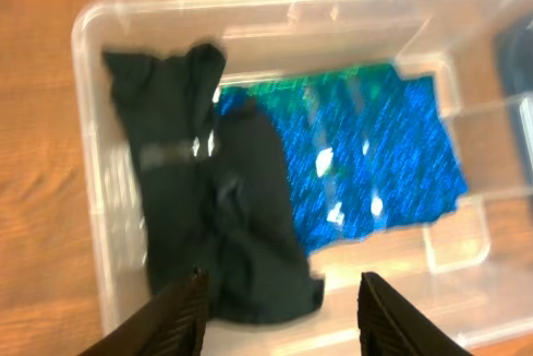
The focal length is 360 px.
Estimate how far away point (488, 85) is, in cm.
43.7
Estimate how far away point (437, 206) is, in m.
0.362
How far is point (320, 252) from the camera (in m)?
0.376
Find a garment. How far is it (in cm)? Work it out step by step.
Position in the image: (208, 163)
Edge pixels: (189, 51), (244, 322)
Span in the image = √((244 − 189)² + (322 − 51)²) = 277 px
Physical span ≈ 22.9 cm
Depth = focal length × physical span / span in the image = 360 × 22.9 / 277 = 29.8 cm
